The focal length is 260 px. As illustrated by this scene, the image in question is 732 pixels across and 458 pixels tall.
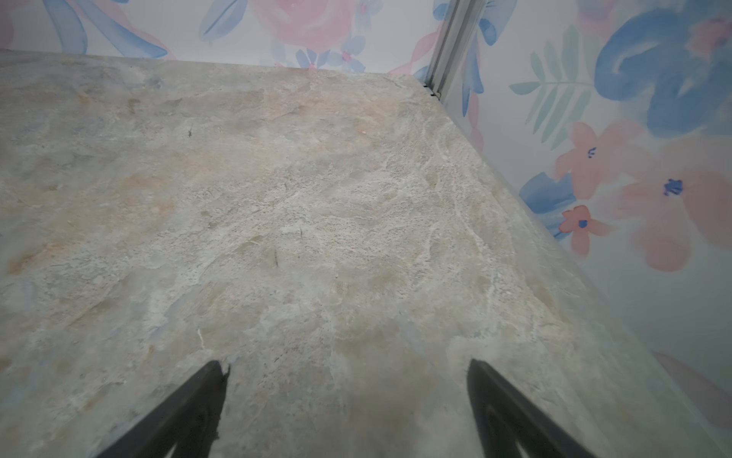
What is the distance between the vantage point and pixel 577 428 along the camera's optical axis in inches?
5.57

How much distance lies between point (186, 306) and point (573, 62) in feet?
1.32

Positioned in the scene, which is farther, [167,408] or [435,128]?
[435,128]

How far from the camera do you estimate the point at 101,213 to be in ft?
0.60

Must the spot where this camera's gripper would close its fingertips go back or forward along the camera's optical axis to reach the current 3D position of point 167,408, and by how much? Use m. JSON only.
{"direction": "back", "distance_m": 0.032}

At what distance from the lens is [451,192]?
250 millimetres

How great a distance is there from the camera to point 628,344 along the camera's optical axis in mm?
178

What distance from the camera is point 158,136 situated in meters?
0.24

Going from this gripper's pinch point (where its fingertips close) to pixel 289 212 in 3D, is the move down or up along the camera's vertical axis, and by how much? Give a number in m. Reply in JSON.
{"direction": "up", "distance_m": 0.063}

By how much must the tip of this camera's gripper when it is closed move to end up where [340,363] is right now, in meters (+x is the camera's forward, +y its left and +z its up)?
(0.050, 0.002, -0.021)

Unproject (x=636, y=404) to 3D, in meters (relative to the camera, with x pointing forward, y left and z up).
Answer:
(0.154, -0.175, -0.099)

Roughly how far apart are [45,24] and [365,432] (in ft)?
1.72

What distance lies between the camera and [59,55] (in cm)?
30.1

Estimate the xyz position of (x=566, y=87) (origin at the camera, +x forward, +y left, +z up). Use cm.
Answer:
(27.3, -23.6, 14.1)

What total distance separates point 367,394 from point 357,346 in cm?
2.4

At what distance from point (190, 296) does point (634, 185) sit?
36.6 centimetres

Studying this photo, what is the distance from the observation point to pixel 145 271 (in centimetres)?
16.1

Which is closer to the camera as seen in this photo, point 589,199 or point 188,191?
point 188,191

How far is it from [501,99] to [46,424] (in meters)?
0.49

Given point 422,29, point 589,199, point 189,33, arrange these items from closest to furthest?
1. point 589,199
2. point 189,33
3. point 422,29

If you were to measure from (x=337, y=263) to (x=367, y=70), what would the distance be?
1.210ft

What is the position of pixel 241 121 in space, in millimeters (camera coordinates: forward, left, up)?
(273, 111, 106)

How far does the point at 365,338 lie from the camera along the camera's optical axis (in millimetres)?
155

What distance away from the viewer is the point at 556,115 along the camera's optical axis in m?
0.28

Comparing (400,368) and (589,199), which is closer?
(400,368)

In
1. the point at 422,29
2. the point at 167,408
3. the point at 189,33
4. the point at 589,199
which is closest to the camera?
the point at 167,408

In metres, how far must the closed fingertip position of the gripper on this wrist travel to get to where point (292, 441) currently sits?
0.06
